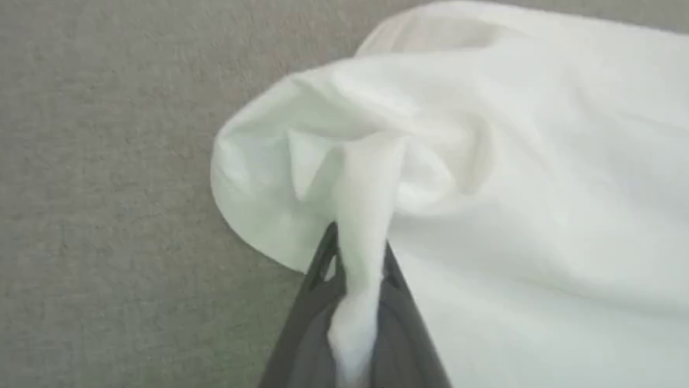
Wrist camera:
[request] For this image, determine the depth of the spot at pixel [157, 239].
[reply] Approx. 14.8 centimetres
[request] I'd like to know which is nearer the camera: the spot at pixel [42, 305] or the spot at pixel [655, 281].
[reply] The spot at pixel [42, 305]
[request] Camera-to-spot at pixel [194, 127] range?
[reply] Approx. 16.7 centimetres
[request] Who's closer to the camera, the spot at pixel [162, 208] or the spot at pixel [673, 170]?
[reply] The spot at pixel [162, 208]
[request] How far from the camera would you say the spot at pixel [118, 340] is?
[reply] Approx. 13.4 centimetres
